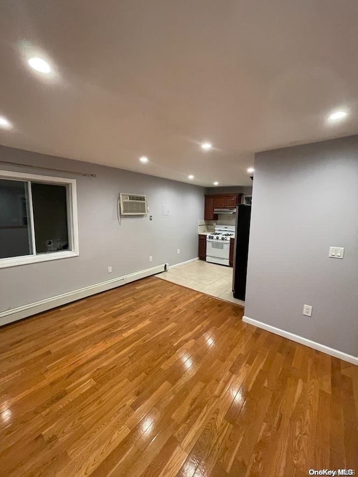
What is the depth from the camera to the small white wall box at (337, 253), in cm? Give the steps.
Edge pixels: (328, 252), (344, 252)
True span parallel to the image plane ≈ 16.2 cm
Apparent span = 344 - 328 = 16 px
Focal length ≈ 200 px
Depth = focal length * true span / apparent span = 200 * 16.2 / 16 = 202.5 cm
